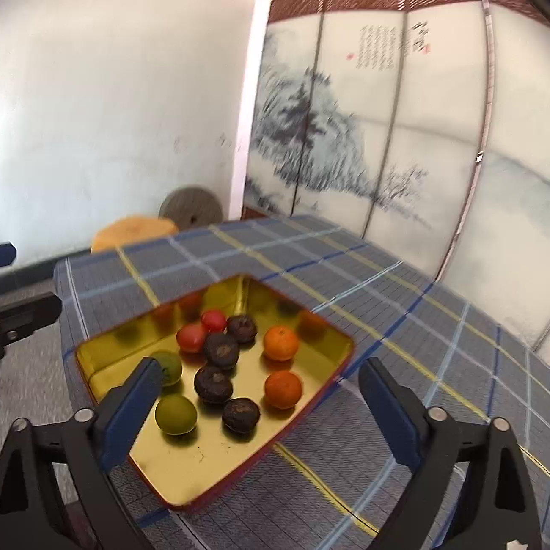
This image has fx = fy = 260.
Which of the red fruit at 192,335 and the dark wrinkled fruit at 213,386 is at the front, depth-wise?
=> The dark wrinkled fruit.
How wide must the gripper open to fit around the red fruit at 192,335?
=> 3.1 centimeters.
